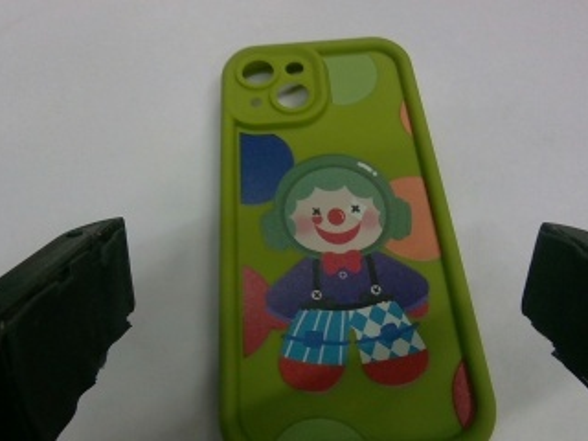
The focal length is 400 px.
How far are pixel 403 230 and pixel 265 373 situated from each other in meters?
0.062

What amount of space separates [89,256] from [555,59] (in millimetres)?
192

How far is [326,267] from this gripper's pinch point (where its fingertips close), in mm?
14

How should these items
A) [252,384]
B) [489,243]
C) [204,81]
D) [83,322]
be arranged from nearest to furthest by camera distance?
[83,322]
[252,384]
[489,243]
[204,81]

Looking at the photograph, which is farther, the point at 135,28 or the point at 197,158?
the point at 135,28

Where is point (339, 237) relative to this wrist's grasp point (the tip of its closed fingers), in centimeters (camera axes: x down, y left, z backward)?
(-0.2, -0.6, -1.6)

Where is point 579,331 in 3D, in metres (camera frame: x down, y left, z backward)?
(0.019, -0.048, -0.067)

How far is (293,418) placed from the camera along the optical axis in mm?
110

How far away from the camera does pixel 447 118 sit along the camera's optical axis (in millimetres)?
158

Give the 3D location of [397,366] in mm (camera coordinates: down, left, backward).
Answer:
(42, -29, -113)

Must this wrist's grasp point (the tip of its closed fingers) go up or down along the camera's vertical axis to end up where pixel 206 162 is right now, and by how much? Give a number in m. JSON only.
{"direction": "up", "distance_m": 0.030}

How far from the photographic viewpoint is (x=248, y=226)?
0.133 m

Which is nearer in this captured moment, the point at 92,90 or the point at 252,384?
the point at 252,384

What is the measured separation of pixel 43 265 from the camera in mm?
67

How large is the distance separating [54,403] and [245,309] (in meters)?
0.063

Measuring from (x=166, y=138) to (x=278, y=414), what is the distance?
0.110 metres

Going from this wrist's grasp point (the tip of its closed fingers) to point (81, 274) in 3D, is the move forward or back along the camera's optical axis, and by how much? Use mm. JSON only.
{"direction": "back", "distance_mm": 43}

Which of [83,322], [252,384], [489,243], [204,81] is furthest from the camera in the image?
[204,81]

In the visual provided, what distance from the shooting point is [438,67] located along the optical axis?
169 millimetres

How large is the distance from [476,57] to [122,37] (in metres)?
0.159

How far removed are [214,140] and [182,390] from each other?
3.60 inches

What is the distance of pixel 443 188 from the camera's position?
0.441ft

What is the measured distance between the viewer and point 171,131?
160 mm

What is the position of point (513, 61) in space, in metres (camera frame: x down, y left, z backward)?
(-0.067, -0.093, -0.169)

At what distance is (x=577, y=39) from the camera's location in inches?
6.80

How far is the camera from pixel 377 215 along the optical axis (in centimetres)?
13.2

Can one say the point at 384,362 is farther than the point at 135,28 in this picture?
No
